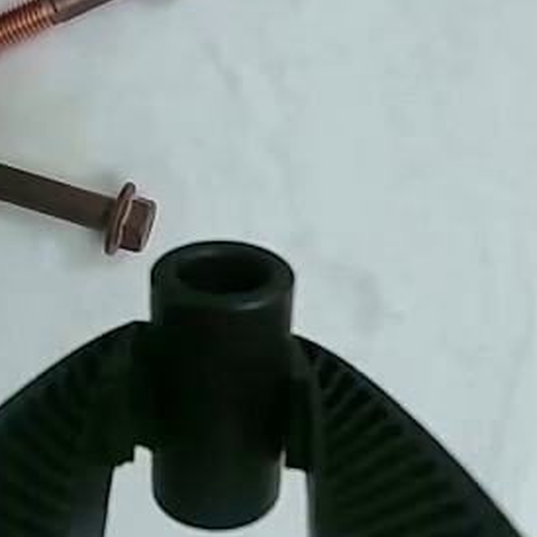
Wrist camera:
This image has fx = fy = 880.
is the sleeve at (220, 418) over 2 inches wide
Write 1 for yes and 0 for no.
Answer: 0
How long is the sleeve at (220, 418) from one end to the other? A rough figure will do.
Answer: 2 inches.
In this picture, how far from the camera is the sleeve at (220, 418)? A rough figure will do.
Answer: About 5 inches from the camera.
